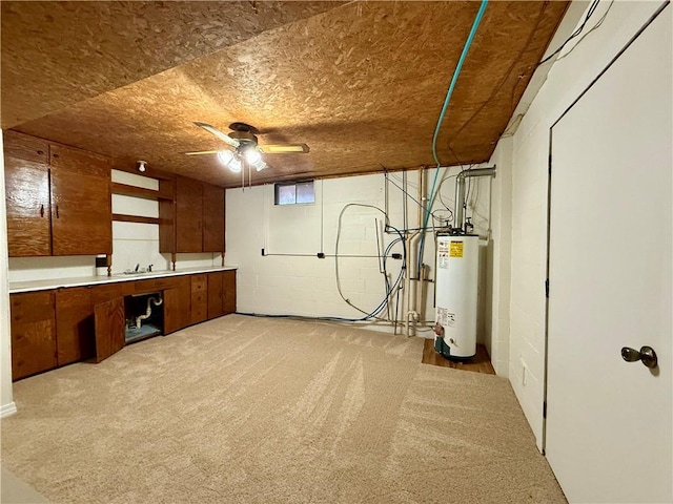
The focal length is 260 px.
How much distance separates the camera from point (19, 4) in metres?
0.97

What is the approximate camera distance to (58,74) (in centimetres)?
138

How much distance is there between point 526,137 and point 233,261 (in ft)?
14.8

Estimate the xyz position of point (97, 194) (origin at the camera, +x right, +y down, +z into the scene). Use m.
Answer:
(-2.79, -0.67, 2.99)

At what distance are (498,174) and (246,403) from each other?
3.07m

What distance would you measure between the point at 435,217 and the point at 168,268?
13.8ft

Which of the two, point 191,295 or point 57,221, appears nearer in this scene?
point 57,221

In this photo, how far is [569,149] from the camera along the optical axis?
4.20 ft

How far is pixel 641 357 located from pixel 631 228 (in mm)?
411

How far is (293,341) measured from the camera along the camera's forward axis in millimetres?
3305

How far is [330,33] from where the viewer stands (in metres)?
1.25

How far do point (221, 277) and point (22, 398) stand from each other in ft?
8.40

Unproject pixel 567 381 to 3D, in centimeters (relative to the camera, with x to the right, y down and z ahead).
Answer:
(113, 64, 126)

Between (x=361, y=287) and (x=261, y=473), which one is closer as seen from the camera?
(x=261, y=473)

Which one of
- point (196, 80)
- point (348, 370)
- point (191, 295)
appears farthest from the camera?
point (191, 295)

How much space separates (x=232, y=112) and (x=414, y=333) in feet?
11.1

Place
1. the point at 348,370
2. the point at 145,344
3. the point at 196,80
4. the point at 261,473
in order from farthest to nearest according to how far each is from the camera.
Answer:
the point at 145,344 > the point at 348,370 > the point at 196,80 > the point at 261,473

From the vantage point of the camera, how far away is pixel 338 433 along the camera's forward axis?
1670 mm

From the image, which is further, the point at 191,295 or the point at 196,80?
the point at 191,295

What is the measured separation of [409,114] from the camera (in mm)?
2090

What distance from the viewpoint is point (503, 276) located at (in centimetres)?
242

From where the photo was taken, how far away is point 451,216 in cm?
347

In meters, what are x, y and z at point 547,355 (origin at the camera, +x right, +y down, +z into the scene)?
(1.23, 0.60, 1.50)
